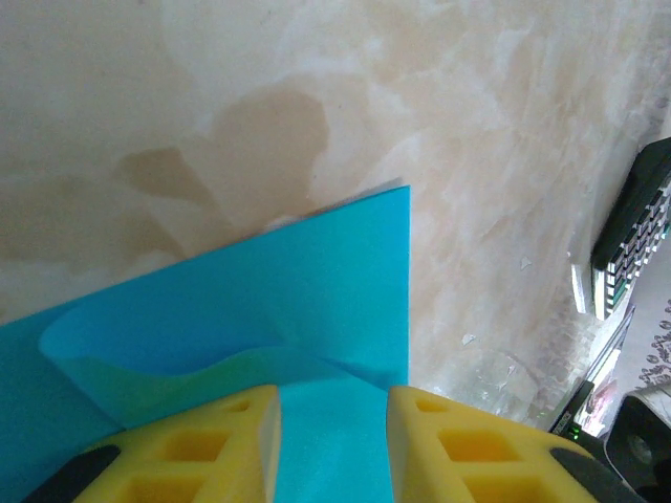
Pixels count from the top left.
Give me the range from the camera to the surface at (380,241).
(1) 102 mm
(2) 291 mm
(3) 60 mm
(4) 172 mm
(1)
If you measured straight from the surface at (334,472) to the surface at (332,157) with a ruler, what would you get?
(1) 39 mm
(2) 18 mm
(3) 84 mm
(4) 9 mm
(3)
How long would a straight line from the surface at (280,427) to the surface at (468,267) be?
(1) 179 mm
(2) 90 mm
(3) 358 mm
(2)
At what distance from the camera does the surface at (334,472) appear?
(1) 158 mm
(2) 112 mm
(2)
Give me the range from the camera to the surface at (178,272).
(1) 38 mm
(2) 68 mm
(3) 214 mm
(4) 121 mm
(2)
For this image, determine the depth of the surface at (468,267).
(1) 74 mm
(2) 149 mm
(2)
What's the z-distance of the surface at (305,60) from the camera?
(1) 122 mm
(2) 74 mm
(2)
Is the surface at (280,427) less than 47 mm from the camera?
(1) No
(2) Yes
(1)
